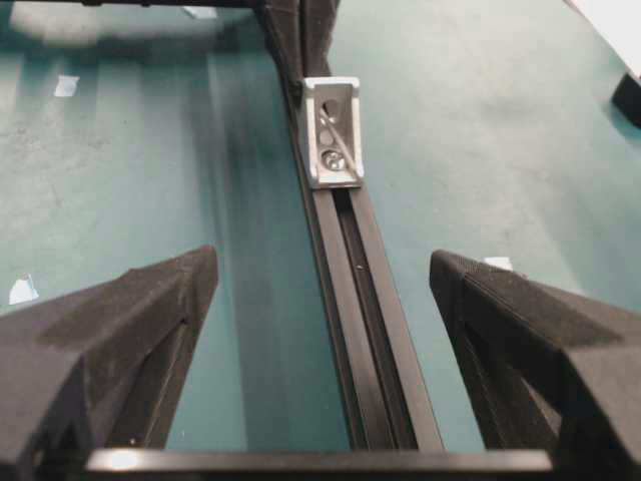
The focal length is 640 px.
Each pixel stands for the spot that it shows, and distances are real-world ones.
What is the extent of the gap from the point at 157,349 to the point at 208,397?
0.238 feet

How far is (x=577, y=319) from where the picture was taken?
10.7 centimetres

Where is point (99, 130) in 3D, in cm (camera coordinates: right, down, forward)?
(-9.4, -4.8, 28.7)

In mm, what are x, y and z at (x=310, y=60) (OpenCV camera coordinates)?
(1, -72, 261)

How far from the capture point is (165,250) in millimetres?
243

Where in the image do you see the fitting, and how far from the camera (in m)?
(336, 131), 0.233 m

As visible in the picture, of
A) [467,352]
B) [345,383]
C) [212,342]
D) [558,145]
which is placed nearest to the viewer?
[467,352]

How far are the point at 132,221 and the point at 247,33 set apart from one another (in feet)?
0.514

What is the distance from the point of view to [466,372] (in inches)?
5.60

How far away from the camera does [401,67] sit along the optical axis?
35.3cm

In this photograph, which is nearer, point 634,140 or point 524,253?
point 524,253

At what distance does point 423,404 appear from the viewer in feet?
0.566

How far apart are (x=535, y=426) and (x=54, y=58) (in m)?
0.291

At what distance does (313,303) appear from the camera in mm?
233

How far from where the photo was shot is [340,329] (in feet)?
0.627

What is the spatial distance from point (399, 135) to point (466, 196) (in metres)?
0.048

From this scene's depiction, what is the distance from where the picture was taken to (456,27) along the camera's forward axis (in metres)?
0.391
